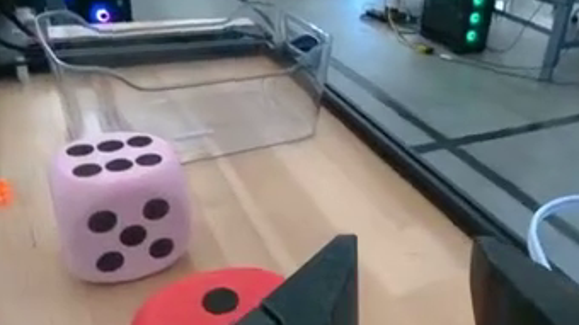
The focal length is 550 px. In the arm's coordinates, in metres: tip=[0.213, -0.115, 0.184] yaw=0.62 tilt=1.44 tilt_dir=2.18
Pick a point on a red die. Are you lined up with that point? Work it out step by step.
Red die: at (188, 313)
Going straight down, the gripper lands: below the picture
Error right in the picture ≈ -0.083 m
Error up in the picture ≈ 0.104 m
Picture right, in the arm's axes = (cos(yaw), sin(yaw)) = (cos(0.62), sin(0.62)) = (0.814, 0.581)
Picture up, in the arm's axes = (-sin(yaw), cos(yaw)) = (-0.581, 0.814)
Move = error right × picture right + error up × picture up = -0.083 × (0.814, 0.581) + 0.104 × (-0.581, 0.814) = (-0.128, 0.036) m
Goal = tip + move = (0.213, -0.115) + (-0.128, 0.036) = (0.085, -0.079) m
Length of the move = √((-0.128)² + 0.036²) = 0.133 m
Lined up (within 0.02 m)? 0.133 ≥ 0.02, so no
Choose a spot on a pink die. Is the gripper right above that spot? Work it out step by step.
Pink die: at (116, 171)
Going straight down, the gripper lands: below the picture
Error right in the picture ≈ -0.163 m
Error up in the picture ≈ 0.223 m
Picture right, in the arm's axes = (cos(yaw), sin(yaw)) = (cos(0.62), sin(0.62)) = (0.814, 0.581)
Picture up, in the arm's axes = (-sin(yaw), cos(yaw)) = (-0.581, 0.814)
Move = error right × picture right + error up × picture up = -0.163 × (0.814, 0.581) + 0.223 × (-0.581, 0.814) = (-0.262, 0.087) m
Goal = tip + move = (0.213, -0.115) + (-0.262, 0.087) = (-0.049, -0.028) m
Length of the move = √((-0.262)² + 0.087²) = 0.276 m
Lined up (within 0.02 m)? 0.276 ≥ 0.02, so no
